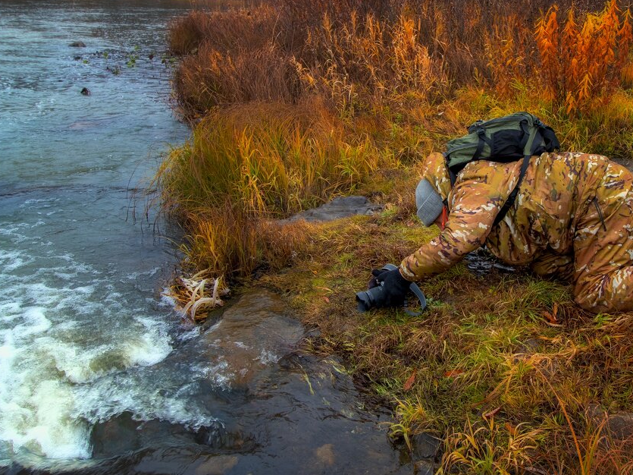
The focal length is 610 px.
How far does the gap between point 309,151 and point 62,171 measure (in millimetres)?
3034

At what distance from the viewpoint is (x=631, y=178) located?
10.4 feet

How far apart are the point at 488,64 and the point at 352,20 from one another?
1.93 meters

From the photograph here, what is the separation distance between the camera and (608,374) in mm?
2805

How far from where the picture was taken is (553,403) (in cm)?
270

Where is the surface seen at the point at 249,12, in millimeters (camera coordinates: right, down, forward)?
(-1344, -4546, 12687)

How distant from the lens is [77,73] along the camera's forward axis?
500 inches

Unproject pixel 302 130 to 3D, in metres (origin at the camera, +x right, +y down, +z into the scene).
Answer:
(-0.14, -1.11, 6.45)

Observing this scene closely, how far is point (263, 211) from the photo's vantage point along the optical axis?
5.38m

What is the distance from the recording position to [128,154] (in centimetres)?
782

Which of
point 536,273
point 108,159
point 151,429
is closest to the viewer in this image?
point 151,429

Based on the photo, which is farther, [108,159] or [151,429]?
[108,159]

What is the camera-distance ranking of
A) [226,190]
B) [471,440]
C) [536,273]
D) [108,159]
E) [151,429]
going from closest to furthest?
1. [471,440]
2. [151,429]
3. [536,273]
4. [226,190]
5. [108,159]

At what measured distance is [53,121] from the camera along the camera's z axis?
30.3 ft

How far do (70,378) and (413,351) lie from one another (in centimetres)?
193

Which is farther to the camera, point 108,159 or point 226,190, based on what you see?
point 108,159

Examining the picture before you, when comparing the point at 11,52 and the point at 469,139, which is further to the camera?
the point at 11,52

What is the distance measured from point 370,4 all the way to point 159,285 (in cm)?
569

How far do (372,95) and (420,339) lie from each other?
15.5ft

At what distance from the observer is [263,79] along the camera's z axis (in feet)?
26.1

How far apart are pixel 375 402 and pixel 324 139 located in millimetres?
3610

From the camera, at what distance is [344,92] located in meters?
7.59

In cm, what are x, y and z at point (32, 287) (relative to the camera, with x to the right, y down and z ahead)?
(-204, 36, 464)
